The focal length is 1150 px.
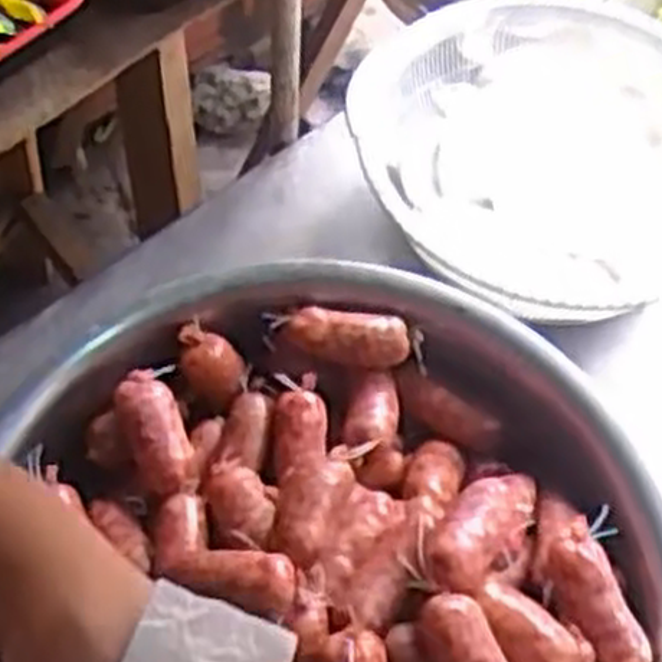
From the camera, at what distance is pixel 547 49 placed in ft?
2.808

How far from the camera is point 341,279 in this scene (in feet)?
2.202

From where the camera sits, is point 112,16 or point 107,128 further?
point 107,128

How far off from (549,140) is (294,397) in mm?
303

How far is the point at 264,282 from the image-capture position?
677 mm

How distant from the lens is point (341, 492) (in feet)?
1.927

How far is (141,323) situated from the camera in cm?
66.5

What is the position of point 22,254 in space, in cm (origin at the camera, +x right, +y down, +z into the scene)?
(-41.4, -10.4, 153.1)

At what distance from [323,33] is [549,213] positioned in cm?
77.4

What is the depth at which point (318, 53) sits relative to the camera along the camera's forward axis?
4.883 feet

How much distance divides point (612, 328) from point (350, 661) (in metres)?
0.364

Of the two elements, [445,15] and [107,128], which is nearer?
[445,15]

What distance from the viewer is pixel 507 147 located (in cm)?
82.0

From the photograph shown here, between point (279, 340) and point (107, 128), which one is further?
point (107, 128)

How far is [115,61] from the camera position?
728 millimetres

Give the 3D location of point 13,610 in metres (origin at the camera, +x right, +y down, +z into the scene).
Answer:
(-0.093, 0.081, 0.346)

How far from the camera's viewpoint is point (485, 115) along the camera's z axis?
0.835m

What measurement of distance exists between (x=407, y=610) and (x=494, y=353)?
168 mm

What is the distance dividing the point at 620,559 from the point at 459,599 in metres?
0.153

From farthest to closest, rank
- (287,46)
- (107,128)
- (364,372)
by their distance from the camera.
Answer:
(107,128)
(287,46)
(364,372)

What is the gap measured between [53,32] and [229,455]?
30.4 cm

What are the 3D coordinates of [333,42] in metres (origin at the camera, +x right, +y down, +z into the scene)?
(0.003, -0.386, 1.506)

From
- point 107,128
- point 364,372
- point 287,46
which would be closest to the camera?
point 364,372
